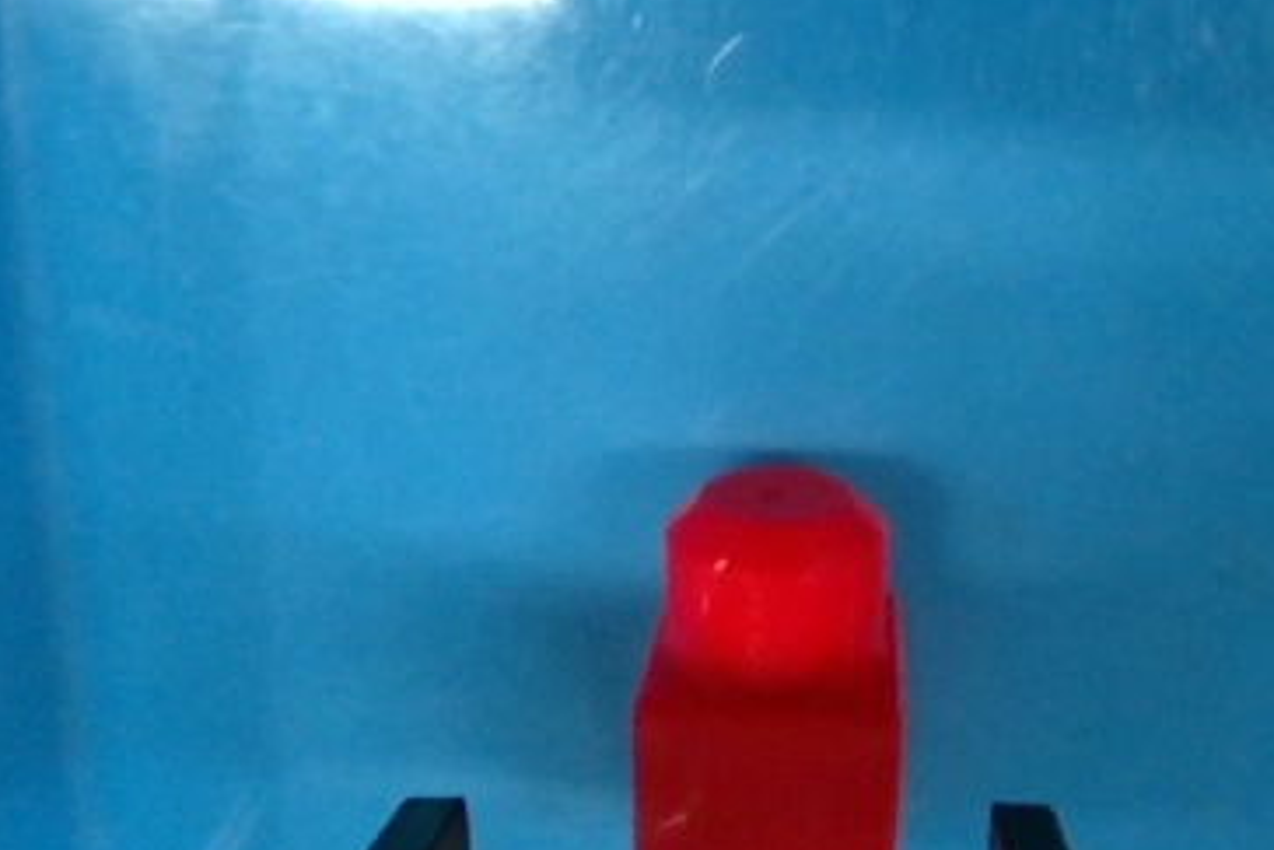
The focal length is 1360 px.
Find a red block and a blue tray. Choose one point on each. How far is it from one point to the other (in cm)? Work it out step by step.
Red block: pixel (771, 680), depth ≈ 15.6 cm
Blue tray: pixel (1223, 75), depth ≈ 15.9 cm
Difference in the image plane ≈ 8.8 cm
Depth difference = 15.9 - 15.6 = 0.3 cm
Total distance = sqrt(difference in the image plane^2 + depth difference^2) = sqrt(8.8^2 + 0.3^2) = 8.8 cm
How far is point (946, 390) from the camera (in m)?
0.173
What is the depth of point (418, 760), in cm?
19.3
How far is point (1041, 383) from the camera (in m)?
0.172
